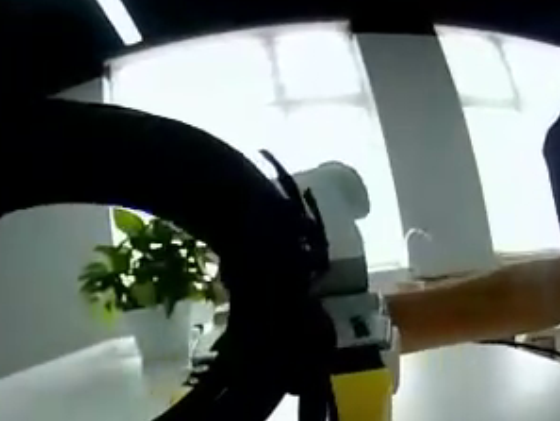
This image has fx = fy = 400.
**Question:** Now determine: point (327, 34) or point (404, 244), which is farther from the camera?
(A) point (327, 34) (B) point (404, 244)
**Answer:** A

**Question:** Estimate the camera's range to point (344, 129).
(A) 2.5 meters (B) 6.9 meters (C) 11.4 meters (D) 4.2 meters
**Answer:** A

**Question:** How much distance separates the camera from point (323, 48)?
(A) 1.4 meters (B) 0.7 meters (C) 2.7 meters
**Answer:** C

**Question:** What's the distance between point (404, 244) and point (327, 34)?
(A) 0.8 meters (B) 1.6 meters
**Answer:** B

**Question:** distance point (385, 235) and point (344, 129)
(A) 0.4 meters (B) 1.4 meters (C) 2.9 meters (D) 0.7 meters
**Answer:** D

